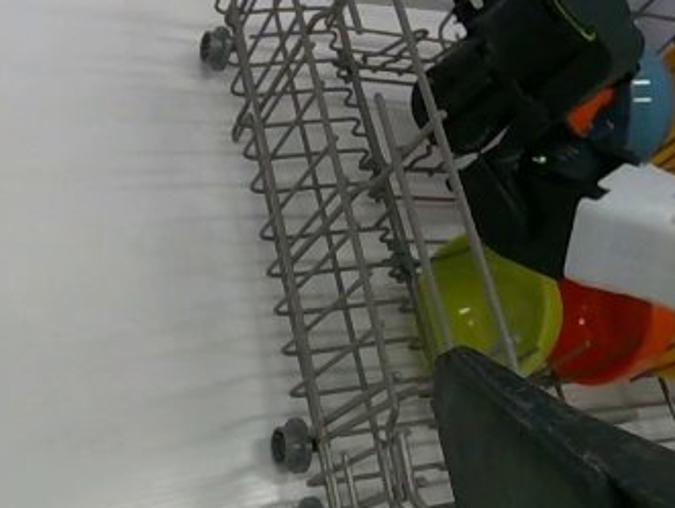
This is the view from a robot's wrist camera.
Q1. I need to know if the spot at pixel (576, 217) is closer than 80cm to the camera. Reply YES or NO.
A1. YES

Q2. Estimate the distance from the camera to the spot at pixel (596, 213). Use cm. A rough figure will do. Tell me briefly.
A2. Roughly 44cm.

Q3. From where this photo was taken, how far away is the spot at pixel (474, 1) in cm? A rough figure will do. Answer in a sentence.
A3. I'd say 52cm.

Q4. distance between the spot at pixel (559, 200) and the spot at pixel (15, 227) in cm? A rough figure will do. Tell me briefly.
A4. Approximately 34cm.

Q5. Which is farther from the spot the photo was taken from, the spot at pixel (100, 182) or the spot at pixel (655, 229)? Answer in a sentence.
A5. The spot at pixel (100, 182) is farther.

